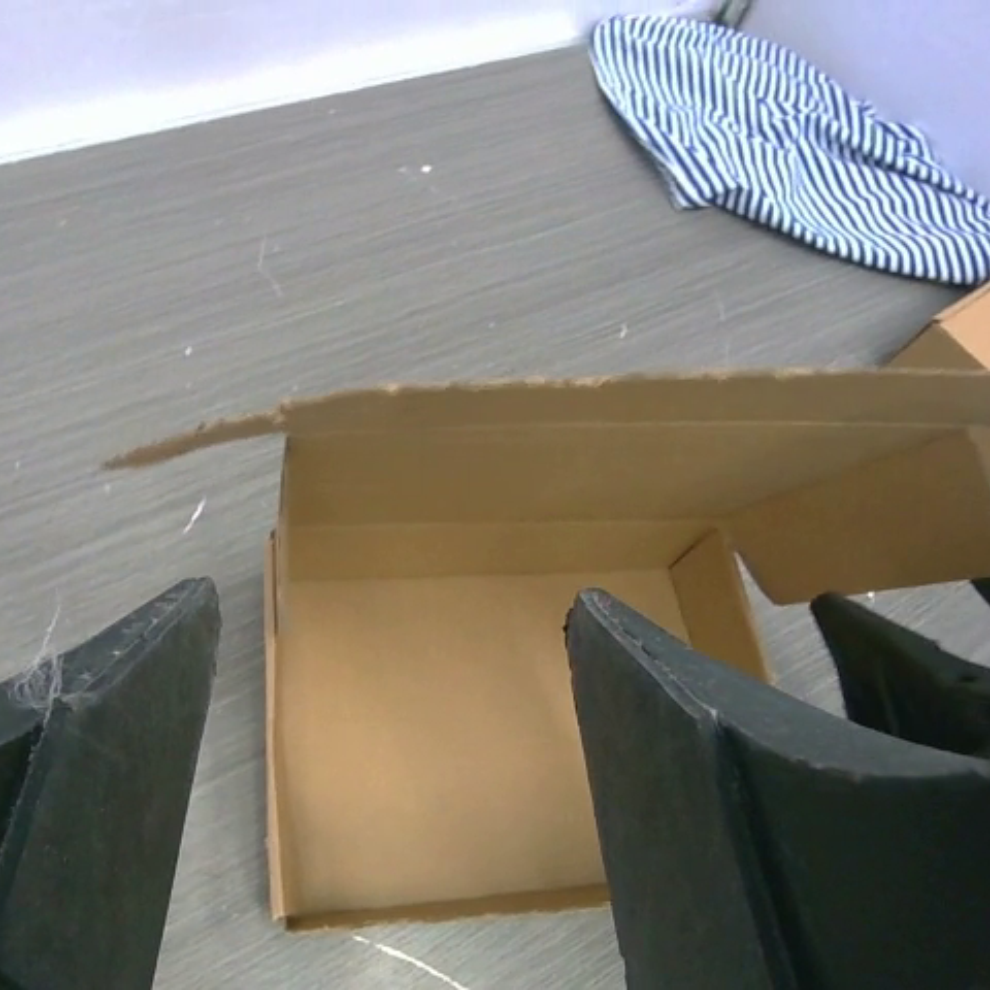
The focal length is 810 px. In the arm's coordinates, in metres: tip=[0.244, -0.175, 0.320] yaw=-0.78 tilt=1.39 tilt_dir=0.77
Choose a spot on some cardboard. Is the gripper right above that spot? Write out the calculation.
Cardboard: at (448, 516)
Where the gripper would land: (304, 814)
Offset right in the picture ≈ 0.056 m
Offset up in the picture ≈ 0.123 m
Picture right, in the arm's axes = (cos(yaw), sin(yaw)) = (cos(-0.78), sin(-0.78)) = (0.711, -0.703)
Picture up, in the arm's axes = (-sin(yaw), cos(yaw)) = (0.703, 0.711)
Move = offset right * picture right + offset up * picture up = 0.056 * (0.711, -0.703) + 0.123 * (0.703, 0.711) = (0.126, 0.048) m
Target = tip + move = (0.244, -0.175) + (0.126, 0.048) = (0.370, -0.127) m
Length of the move = sqrt(0.126^2 + 0.048^2) = 0.135 m
Lined up (within 0.02 m)? 0.135 >= 0.02, so no
